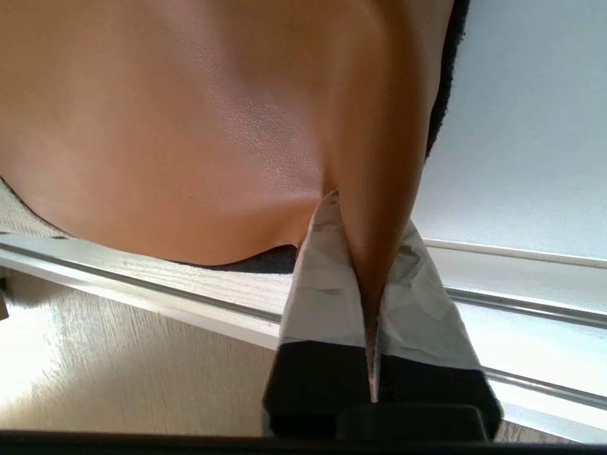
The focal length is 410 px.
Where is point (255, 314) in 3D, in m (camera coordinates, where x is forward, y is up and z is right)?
(0.289, -0.061, -0.033)

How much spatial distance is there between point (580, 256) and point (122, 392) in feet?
1.91

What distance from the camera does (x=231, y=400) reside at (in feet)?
1.45

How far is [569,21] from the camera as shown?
0.14 m

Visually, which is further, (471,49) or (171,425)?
(171,425)

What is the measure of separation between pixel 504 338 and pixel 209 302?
0.21m

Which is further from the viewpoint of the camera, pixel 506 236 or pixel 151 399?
pixel 151 399

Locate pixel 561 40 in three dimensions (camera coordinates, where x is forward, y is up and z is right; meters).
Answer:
(0.140, 0.067, 0.092)

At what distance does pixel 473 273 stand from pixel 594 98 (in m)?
0.09

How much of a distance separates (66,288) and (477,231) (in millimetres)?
565

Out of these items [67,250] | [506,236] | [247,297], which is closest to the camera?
[506,236]

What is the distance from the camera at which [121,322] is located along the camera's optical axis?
1.707 ft

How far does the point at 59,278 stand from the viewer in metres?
0.44

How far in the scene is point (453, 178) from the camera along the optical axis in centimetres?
18.4

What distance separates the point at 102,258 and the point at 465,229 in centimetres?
31.7

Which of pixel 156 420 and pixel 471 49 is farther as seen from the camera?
pixel 156 420

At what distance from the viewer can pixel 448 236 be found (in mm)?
200

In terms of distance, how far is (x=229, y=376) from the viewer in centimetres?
43.2

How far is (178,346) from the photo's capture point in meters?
0.47

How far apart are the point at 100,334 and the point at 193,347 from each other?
18.3cm

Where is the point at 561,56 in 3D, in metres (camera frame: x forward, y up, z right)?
(0.143, 0.062, 0.094)

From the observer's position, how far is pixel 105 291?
1.282 feet

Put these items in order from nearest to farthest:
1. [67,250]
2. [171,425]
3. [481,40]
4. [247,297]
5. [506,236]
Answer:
[481,40] → [506,236] → [247,297] → [67,250] → [171,425]
